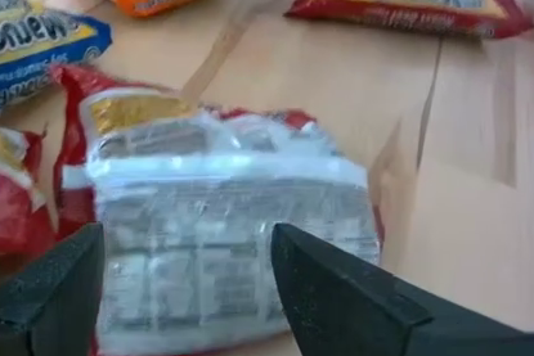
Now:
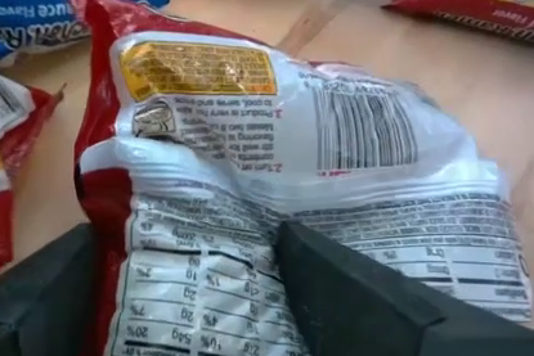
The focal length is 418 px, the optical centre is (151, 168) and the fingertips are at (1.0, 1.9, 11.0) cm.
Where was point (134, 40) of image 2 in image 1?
[96, 101]
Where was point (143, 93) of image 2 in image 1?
[104, 131]
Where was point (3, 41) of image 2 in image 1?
out of view
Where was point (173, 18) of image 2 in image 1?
[119, 79]
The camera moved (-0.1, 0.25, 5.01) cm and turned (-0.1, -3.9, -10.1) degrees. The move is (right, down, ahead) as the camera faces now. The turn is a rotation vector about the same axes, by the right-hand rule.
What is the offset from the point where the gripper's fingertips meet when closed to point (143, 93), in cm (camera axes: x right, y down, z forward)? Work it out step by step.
In image 1: (104, 131)
Lens distortion: small
Without the rotation = (104, 131) rotated by (0.1, 3.9, 10.1) degrees = (140, 125)
Parallax in y = 125 - 93 = 32 px
Pixels from centre = 125 - 168 = -43 px
Depth = (focal length * move down - pixels from centre * move ahead) / parallax = (418 * 0.25 - (-43) * 5.01) / 32 = (104.5 - (-215.43)) / 32 = 319.93 / 32 = 10.0 cm
Right of the camera = (x - centre x) * depth / focal length = (143 - 151) * 10.0 / 418 = -0.2 cm
Down from the camera = (y - centre y) * depth / focal length = (93 - 168) * 10.0 / 418 = -1.8 cm
Offset = (right, down, depth) - fingertips = (-0.2, -1.8, 10.0) - (1.0, 1.9, 11.0) = (-1.2, -3.7, -1.0) cm
Would closing now pinch that exact spot? no
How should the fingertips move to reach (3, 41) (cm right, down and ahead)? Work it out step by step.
In image 1: out of view, so can't triangulate
Depth by eye: about 14.9 cm
Right of the camera = (x - centre x) * depth / focal length = (3 - 151) * 14.9 / 418 = -5.3 cm
Down from the camera = (y - centre y) * depth / focal length = (41 - 168) * 14.9 / 418 = -4.5 cm
Offset = (right, down, depth) - fingertips = (-5.3, -4.5, 14.9) - (1.0, 1.9, 11.0) = (-6.3, -6.4, 3.9) cm
Would closing now pinch that exact spot? no
